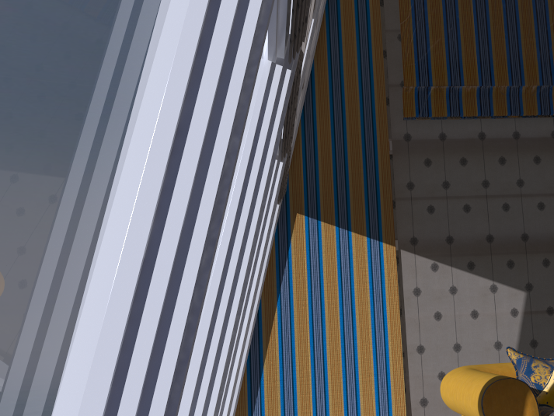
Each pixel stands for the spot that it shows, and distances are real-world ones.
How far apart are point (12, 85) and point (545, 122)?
19.6m

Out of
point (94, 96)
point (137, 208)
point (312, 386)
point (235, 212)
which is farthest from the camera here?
point (94, 96)

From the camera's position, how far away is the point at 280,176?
4242 mm

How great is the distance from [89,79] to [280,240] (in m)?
18.1

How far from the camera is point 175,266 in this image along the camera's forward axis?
112cm

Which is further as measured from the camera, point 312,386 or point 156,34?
point 312,386

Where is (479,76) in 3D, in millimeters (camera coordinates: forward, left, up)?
(5838, -1738, 1128)

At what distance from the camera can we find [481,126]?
19.4 ft

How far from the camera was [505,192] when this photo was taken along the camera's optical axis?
5819mm

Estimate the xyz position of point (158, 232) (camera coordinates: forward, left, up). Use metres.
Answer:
(1.11, 0.19, -0.04)

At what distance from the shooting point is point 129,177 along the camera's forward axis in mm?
3432

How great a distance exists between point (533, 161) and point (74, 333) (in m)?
4.25

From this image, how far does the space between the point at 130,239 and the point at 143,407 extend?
261mm

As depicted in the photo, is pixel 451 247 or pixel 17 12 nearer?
pixel 451 247

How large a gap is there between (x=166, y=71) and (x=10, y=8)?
71.1 ft

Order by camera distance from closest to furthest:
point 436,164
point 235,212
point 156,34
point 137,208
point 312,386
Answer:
point 137,208
point 235,212
point 156,34
point 312,386
point 436,164

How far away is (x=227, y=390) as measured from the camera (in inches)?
157

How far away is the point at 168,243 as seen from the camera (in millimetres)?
1111

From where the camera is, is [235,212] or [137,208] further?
[235,212]

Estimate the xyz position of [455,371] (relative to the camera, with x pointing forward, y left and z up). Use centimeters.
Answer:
(430, -114, -104)

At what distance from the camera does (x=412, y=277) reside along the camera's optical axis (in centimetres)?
568

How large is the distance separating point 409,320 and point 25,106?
62.7 ft

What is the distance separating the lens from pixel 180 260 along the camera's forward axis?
1.12 metres
